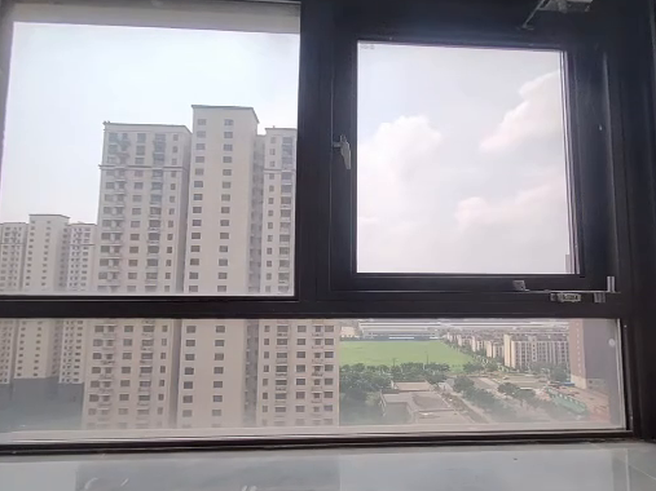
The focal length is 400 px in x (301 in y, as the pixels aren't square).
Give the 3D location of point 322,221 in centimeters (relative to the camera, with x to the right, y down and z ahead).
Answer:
(-0.8, -7.5, 102.8)

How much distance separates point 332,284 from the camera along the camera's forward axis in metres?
1.007

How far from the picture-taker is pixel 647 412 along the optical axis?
0.901 metres

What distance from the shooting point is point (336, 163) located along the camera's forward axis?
1063mm

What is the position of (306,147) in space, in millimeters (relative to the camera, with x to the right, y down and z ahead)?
(-44, -319, 1054)

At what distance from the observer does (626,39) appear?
3.498 ft

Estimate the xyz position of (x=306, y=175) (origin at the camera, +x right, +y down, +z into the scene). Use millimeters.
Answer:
(-46, -227, 1043)

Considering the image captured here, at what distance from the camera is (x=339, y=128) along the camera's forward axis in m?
1.105

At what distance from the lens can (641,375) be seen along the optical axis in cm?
92.9

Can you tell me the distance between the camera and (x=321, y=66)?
42.67 inches

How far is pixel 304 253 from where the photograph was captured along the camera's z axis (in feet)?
3.289

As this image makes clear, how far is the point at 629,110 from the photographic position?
1048mm

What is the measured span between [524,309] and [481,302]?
0.375 ft
